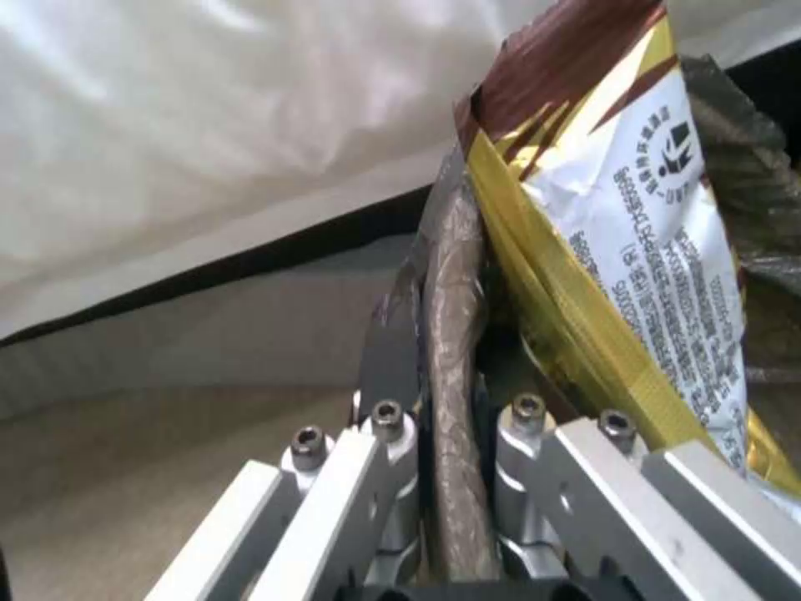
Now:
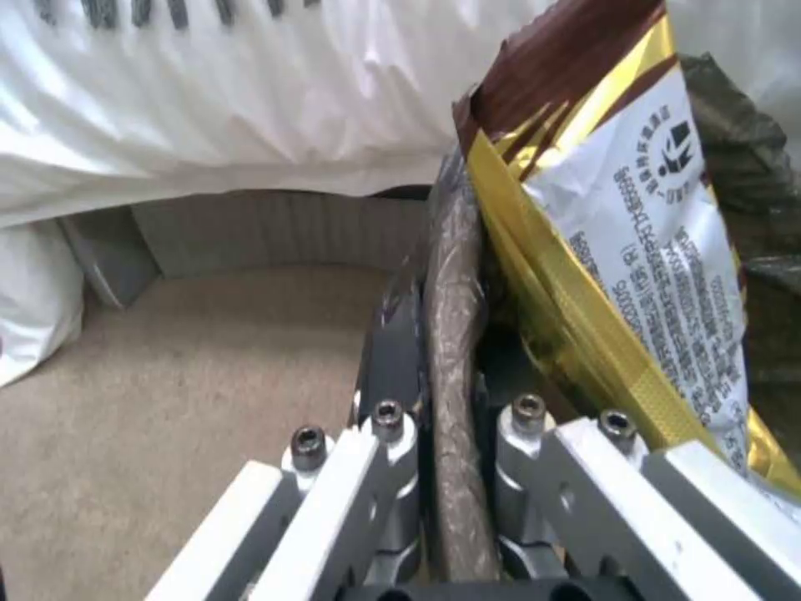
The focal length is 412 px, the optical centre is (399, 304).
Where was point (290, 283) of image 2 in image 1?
[154, 321]
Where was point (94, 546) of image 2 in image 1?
out of view
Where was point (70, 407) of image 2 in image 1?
out of view
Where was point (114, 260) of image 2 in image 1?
out of view
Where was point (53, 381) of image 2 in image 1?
out of view
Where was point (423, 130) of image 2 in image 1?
[223, 150]
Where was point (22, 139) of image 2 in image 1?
out of view
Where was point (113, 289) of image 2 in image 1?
out of view
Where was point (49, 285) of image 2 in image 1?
out of view
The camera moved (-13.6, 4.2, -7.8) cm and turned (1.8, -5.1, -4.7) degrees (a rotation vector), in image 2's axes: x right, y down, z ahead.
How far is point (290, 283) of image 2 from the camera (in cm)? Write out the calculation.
In image 1: (154, 321)
Lens distortion: small
Corrected for the turn = (154, 321) rotated by (-1.8, 5.1, 4.7) degrees = (200, 315)
Shift in x = 200 - 290 = -90 px
Pixels from centre = 200 - 399 = -199 px
Depth = (focal length · move right - pixels from centre · move ahead) / shift = (412 · (-13.6) - (-199) · (-7.8)) / (-90) = (-5603.2 - 1552.2) / (-90) = -7155.4 / (-90) = 79.5 cm
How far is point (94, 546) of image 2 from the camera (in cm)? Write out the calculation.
In image 1: out of view, so can't triangulate
Depth ≈ 50.9 cm
